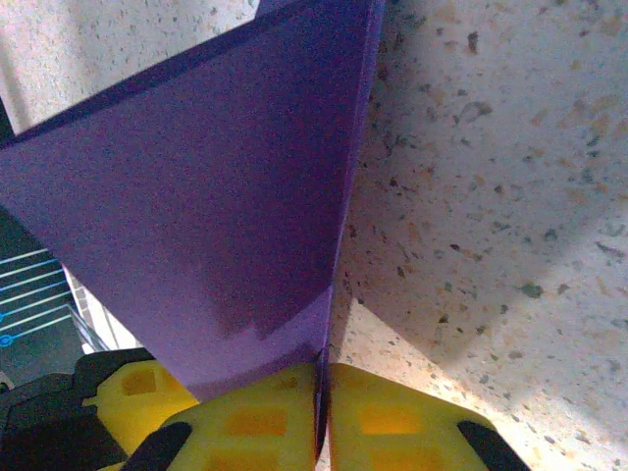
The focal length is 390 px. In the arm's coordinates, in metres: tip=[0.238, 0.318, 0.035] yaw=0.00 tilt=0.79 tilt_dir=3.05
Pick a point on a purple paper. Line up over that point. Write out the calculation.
Purple paper: at (188, 190)
Where the gripper would land: (384, 336)
Offset right in the picture ≈ -0.015 m
Offset up in the picture ≈ 0.049 m
Picture right, in the arm's axes = (cos(yaw), sin(yaw)) = (cos(0.00), sin(0.00)) = (1.000, 0.000)
Picture up, in the arm's axes = (-sin(yaw), cos(yaw)) = (0.000, 1.000)
Move = offset right × picture right + offset up × picture up = -0.015 × (1.000, 0.000) + 0.049 × (0.000, 1.000) = (-0.015, 0.049) m
New position = tip + move = (0.238, 0.318) + (-0.015, 0.049) = (0.223, 0.367) m
Distance to move = √((-0.015)² + 0.049²) = 0.051 m
Lined up before the move (within 0.02 m)? 0.051 ≥ 0.02, so no
